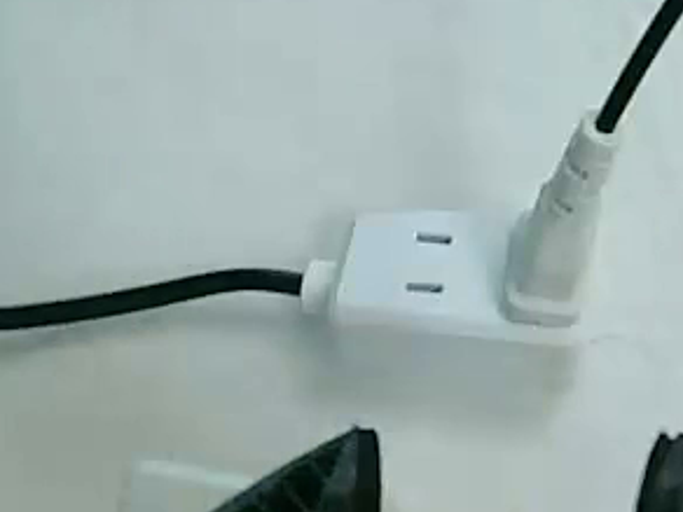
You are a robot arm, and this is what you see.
distance the white outlet at x=426, y=270 and the spot at pixel x=305, y=340 About 3.5cm
distance the spot at pixel x=17, y=485 and the spot at pixel x=155, y=87 About 8.9cm
distance the spot at pixel x=36, y=190 and the spot at pixel x=115, y=361 About 4.1cm
distance the spot at pixel x=677, y=141 and the spot at pixel x=408, y=1 About 6.3cm
Which is at a greater distance from the camera, the spot at pixel x=155, y=87 or the white outlet at x=426, y=270? The spot at pixel x=155, y=87
What's the range from the camera to the spot at pixel x=36, y=190? About 23.5cm
